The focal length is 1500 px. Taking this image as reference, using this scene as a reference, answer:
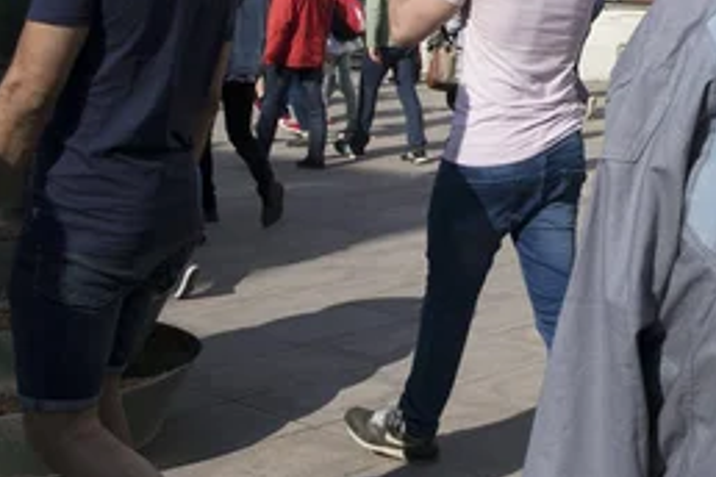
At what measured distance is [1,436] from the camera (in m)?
4.52

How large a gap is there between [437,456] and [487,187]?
1.06m

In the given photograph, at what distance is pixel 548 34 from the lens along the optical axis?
14.4ft

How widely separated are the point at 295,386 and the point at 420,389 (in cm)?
126

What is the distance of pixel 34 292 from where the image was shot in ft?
10.7

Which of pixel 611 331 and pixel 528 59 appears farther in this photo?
pixel 528 59

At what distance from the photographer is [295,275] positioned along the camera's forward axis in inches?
324

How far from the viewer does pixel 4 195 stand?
333 cm

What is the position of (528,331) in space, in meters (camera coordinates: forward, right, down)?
(6.86, 0.78, 0.43)

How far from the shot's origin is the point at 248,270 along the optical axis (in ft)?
27.5

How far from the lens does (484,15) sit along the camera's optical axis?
4.37 meters

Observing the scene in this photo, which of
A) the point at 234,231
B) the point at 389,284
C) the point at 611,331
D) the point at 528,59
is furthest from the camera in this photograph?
the point at 234,231

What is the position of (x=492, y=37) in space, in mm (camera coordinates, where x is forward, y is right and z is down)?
(4373, 392, -589)

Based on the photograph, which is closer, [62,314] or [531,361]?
[62,314]

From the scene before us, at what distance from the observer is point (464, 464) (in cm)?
497

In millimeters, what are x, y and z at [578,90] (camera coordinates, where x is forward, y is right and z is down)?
(4570, 675, -456)

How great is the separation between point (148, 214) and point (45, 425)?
496 mm

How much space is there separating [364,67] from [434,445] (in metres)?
8.14

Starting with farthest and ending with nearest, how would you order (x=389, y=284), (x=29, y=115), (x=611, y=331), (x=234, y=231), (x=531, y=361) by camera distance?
(x=234, y=231), (x=389, y=284), (x=531, y=361), (x=29, y=115), (x=611, y=331)

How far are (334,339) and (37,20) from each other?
147 inches

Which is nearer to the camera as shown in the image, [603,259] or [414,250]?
[603,259]

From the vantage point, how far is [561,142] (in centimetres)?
447

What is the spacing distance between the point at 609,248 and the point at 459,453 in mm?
3243
